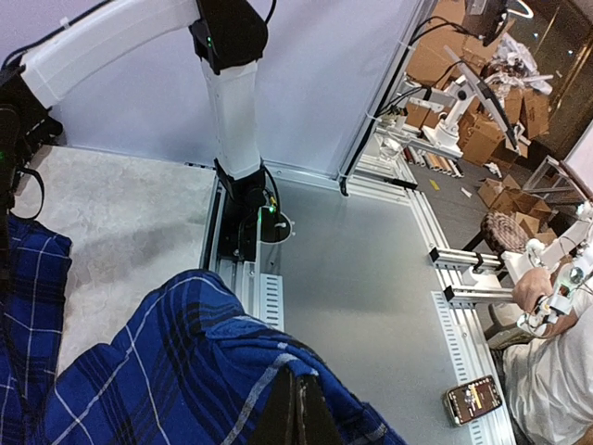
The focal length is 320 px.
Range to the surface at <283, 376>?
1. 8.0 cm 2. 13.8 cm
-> 1.
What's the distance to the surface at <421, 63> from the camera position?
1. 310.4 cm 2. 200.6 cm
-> 1.
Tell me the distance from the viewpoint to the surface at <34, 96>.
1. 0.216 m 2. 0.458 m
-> 1.
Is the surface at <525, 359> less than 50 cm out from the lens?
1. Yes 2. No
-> 2.
